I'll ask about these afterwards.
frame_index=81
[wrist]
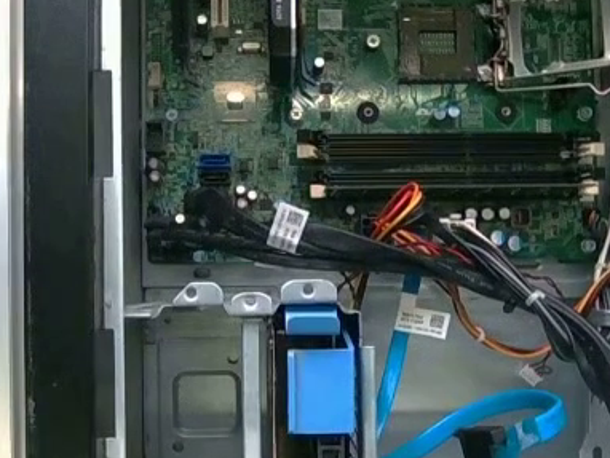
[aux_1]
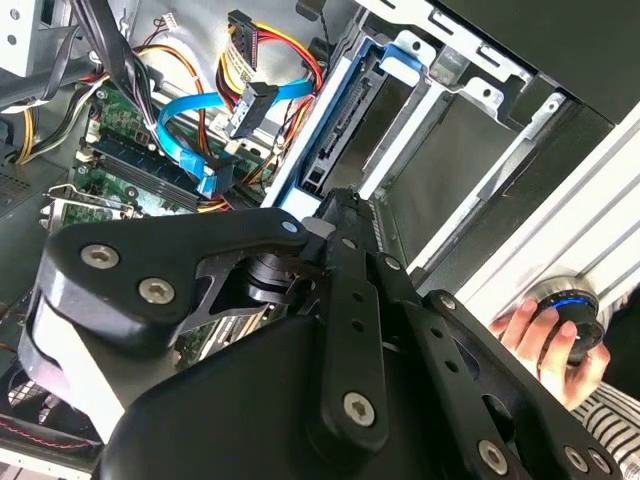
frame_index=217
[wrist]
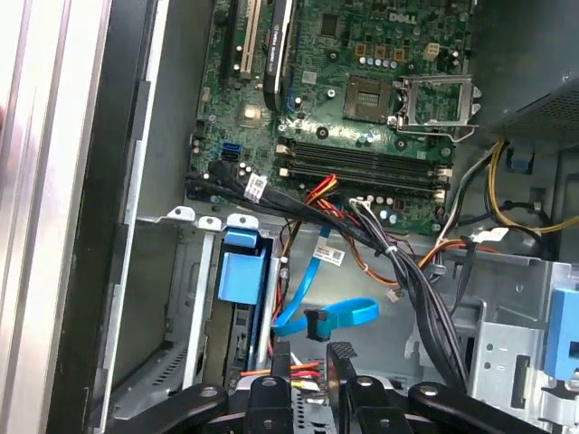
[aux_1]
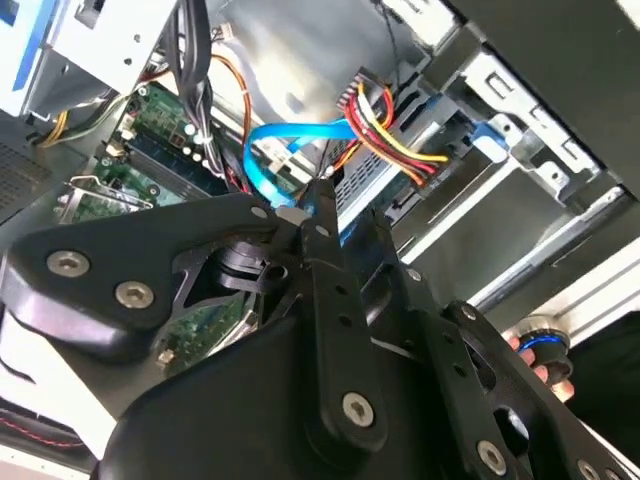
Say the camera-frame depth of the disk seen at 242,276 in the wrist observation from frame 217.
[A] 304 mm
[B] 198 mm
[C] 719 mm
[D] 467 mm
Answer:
[B]
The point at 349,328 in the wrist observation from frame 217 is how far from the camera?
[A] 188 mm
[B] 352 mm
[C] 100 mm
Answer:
[B]
